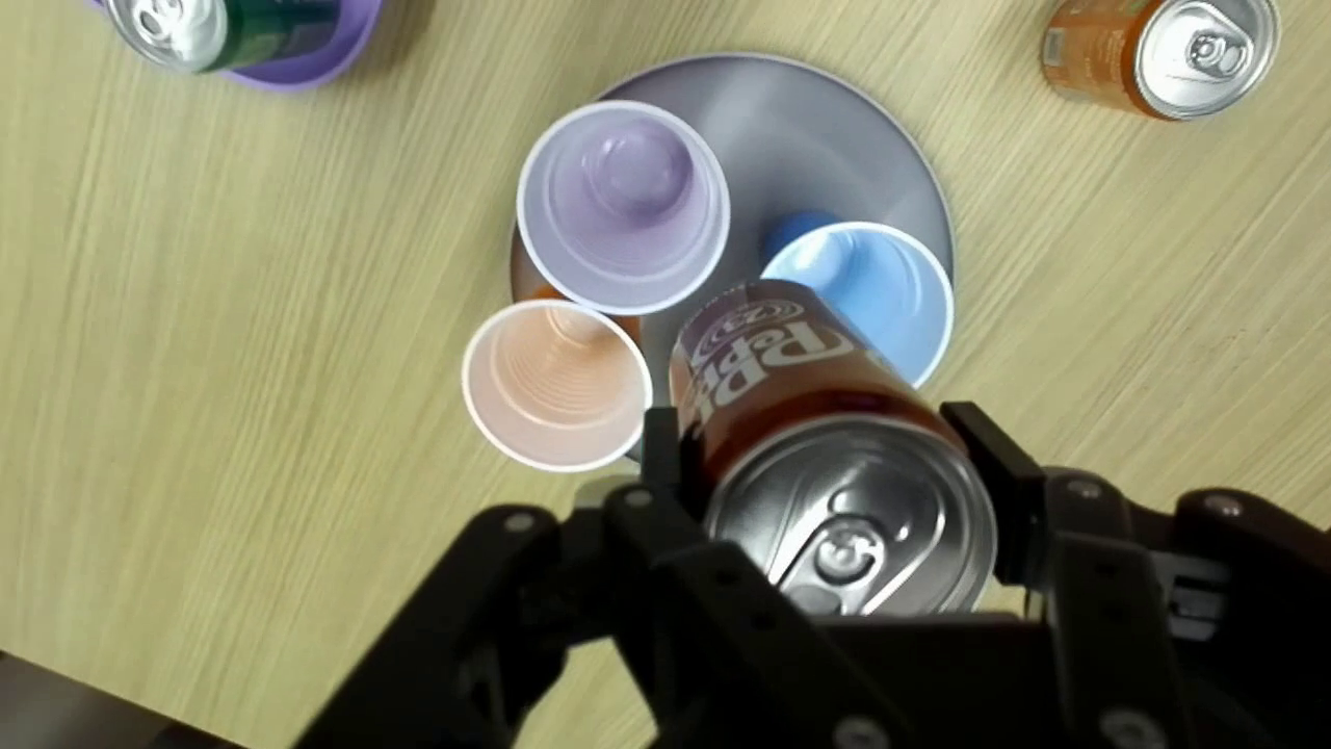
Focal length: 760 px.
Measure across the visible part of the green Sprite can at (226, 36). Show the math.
Real size ~ 10.4 cm
Opposite edges: (122, 36), (332, 36)
Size in pixels = 332 - 122 = 210 px
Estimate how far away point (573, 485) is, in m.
0.533
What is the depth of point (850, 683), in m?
0.077
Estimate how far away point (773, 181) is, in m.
0.438
